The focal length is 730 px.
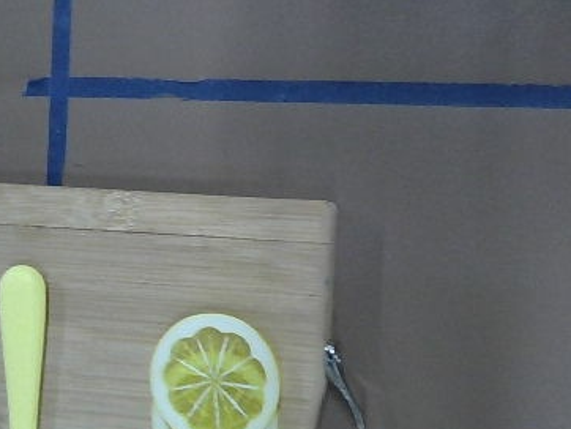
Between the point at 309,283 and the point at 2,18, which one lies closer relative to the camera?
the point at 309,283

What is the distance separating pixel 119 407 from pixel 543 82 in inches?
9.29

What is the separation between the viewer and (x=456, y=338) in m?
0.314

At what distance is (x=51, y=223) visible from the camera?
0.344 metres

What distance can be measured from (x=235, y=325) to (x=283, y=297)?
0.024m

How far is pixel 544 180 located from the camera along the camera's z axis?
1.007 feet

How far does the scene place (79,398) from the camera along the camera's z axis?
1.108 feet

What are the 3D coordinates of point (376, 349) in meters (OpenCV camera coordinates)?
(0.041, 0.060, 0.323)

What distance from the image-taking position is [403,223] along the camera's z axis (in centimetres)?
32.1

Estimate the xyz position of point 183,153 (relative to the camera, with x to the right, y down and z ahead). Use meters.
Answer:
(-0.048, -0.028, 0.345)

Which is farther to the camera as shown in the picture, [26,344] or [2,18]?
[2,18]

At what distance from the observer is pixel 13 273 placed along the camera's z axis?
13.42 inches

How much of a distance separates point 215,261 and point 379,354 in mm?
84

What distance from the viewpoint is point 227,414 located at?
1.031 ft

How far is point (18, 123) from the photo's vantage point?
36.7 centimetres

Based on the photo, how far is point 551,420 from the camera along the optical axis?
0.305 meters

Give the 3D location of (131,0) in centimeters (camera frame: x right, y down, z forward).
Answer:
(-7.3, -10.1, 35.3)

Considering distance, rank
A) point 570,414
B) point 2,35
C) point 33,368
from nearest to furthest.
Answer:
point 570,414 < point 33,368 < point 2,35

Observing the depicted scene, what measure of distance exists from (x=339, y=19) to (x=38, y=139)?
0.517ft

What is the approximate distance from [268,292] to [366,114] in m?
0.090

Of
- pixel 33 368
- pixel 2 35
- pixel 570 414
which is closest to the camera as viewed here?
pixel 570 414

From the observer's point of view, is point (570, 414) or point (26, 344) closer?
point (570, 414)

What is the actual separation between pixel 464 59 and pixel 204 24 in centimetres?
12.0
